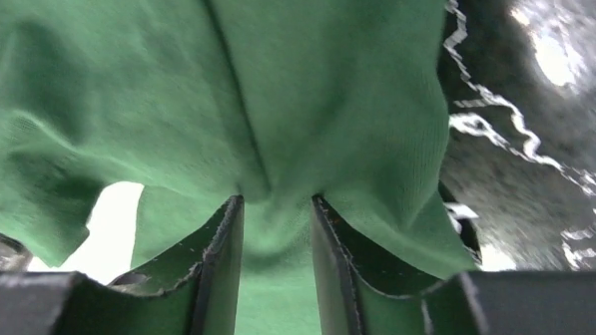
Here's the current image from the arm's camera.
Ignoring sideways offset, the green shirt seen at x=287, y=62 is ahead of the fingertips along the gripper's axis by 21 mm.
